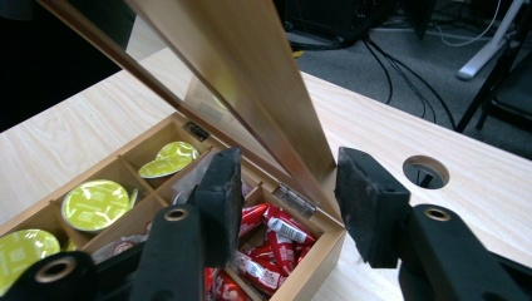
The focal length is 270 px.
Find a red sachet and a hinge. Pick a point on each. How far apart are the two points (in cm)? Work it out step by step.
Red sachet: pixel (281, 222), depth ≈ 22.1 cm
Hinge: pixel (297, 203), depth ≈ 22.4 cm
Gap across the image ≈ 2.0 cm
Depth gap = 22.4 − 22.1 = 0.3 cm
Straight-line distance = √(gap across the image² + depth gap²) = √(2.0² + 0.3²) = 2.0 cm
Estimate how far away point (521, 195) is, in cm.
28.9
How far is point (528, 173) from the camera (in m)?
0.306
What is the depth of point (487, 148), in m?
0.334
